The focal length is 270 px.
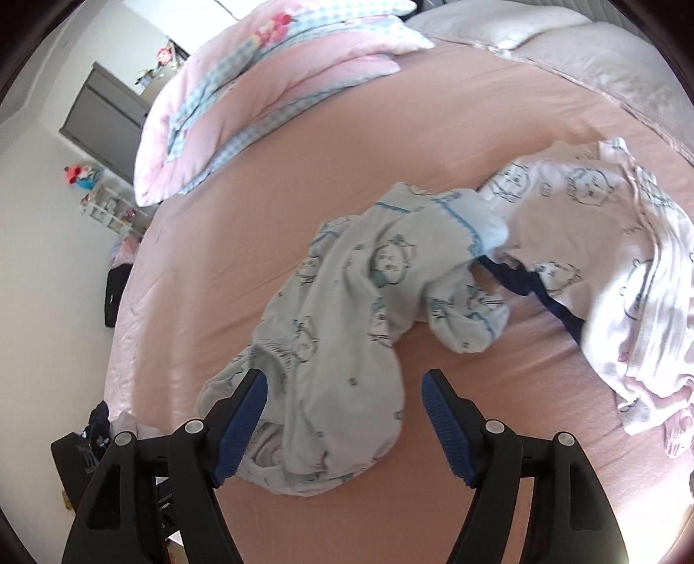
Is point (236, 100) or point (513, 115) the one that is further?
point (236, 100)

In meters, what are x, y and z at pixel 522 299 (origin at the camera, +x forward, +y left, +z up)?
(0.160, -0.123, 0.001)

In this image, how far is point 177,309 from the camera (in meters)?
0.443

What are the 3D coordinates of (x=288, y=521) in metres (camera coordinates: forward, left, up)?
(0.173, 0.053, -0.196)

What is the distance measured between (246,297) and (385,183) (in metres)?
0.221

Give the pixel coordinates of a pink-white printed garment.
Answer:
(606,243)

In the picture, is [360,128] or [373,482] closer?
[373,482]

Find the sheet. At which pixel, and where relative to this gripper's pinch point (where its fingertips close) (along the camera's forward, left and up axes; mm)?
(347, 142), offset (240, 1, 287)

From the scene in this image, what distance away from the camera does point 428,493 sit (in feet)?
0.455

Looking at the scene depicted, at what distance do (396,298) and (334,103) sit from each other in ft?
1.811

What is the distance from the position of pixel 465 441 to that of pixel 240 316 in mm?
306

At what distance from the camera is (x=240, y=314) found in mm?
319

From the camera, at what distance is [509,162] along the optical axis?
20.8 cm

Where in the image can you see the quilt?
(243, 99)

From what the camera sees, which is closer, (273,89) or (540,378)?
(540,378)

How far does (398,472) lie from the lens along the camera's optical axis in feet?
0.512

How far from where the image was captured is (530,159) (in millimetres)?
169

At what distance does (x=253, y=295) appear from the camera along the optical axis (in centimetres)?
32.0

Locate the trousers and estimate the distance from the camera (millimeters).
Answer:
(342, 329), 163 millimeters

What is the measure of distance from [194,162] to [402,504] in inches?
32.82

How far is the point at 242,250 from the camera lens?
38.4 centimetres
